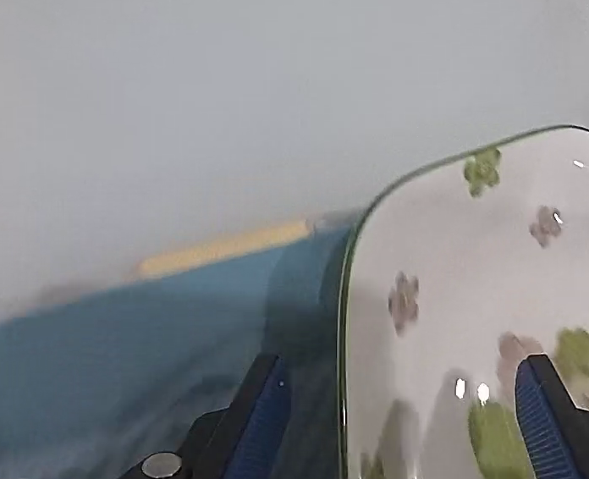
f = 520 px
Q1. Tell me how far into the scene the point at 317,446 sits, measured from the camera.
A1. I'd estimate 0.132 meters.

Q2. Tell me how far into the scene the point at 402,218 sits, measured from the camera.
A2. I'd estimate 0.135 meters.

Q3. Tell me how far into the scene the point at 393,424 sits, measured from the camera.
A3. I'd estimate 0.122 meters.

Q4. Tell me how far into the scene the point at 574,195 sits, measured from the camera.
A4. I'd estimate 0.167 meters.

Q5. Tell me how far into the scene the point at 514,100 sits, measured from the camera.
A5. I'd estimate 0.222 meters.

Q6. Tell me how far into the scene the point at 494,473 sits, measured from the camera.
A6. I'd estimate 0.135 meters.

